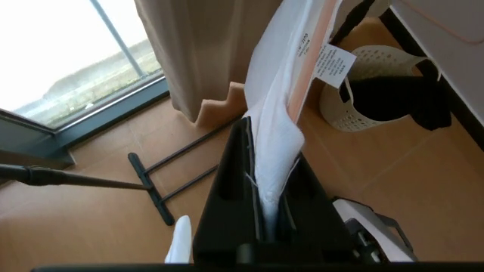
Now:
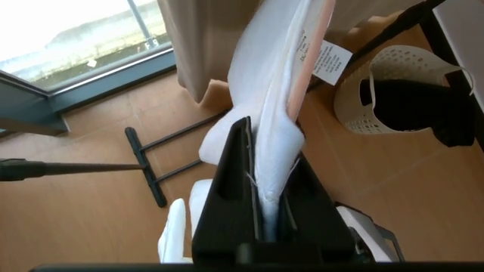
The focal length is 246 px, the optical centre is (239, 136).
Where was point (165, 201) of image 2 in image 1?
[172, 219]
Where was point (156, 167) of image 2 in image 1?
[161, 187]
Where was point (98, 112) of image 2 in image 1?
[102, 143]
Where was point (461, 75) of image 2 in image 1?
[429, 62]
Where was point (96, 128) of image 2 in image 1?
[100, 157]
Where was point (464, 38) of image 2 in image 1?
[427, 33]
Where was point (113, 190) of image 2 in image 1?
[121, 214]
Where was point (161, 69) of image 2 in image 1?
[156, 95]
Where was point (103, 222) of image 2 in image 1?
[115, 247]
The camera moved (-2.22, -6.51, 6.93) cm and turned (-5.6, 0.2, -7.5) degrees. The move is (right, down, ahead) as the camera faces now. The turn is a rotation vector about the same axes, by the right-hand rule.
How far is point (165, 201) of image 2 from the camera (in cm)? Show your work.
Match in image 1: (172, 219)
Lens distortion: small
Corrected for the turn = (172, 219) rotated by (5.6, -0.2, 7.5) degrees = (164, 184)
Disparity in y = 184 − 201 = -17 px
Pixels from centre = 184 − 136 = 48 px
Depth = (focal length × move down − pixels from centre × move ahead) / disparity = (246 × (-6.51) − 48 × 6.93) / (-17) = (-1601.46 − 332.64) / (-17) = -1934.1 / (-17) = 113.8 cm
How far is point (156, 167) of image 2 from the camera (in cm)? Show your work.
Match in image 1: (161, 187)
Lens distortion: small
Corrected for the turn = (161, 187) rotated by (5.6, -0.2, 7.5) degrees = (157, 152)
Disparity in y = 152 − 167 = -15 px
Pixels from centre = 152 − 136 = 16 px
Depth = (focal length × move down − pixels from centre × move ahead) / disparity = (246 × (-6.51) − 16 × 6.93) / (-15) = (-1601.46 − 110.88) / (-15) = -1712.34 / (-15) = 114.2 cm
